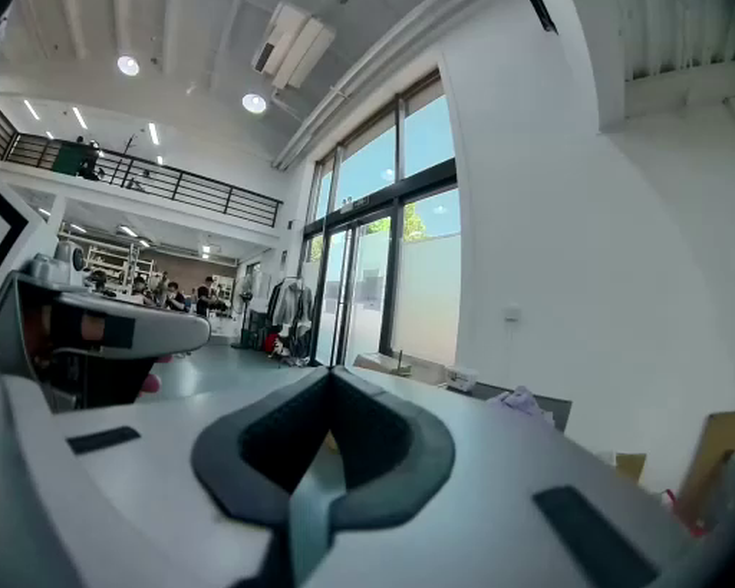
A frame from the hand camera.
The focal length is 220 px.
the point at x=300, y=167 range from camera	4.511 m
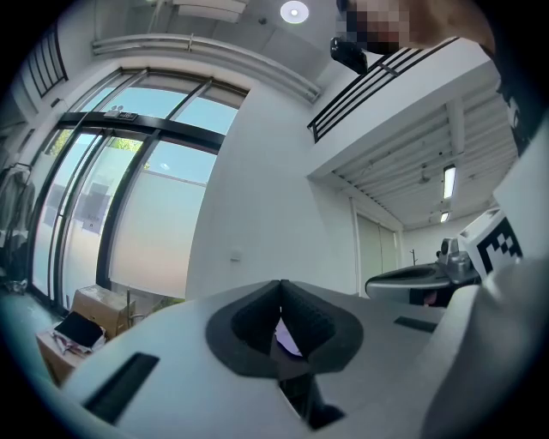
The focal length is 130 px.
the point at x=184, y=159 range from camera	1.350 m
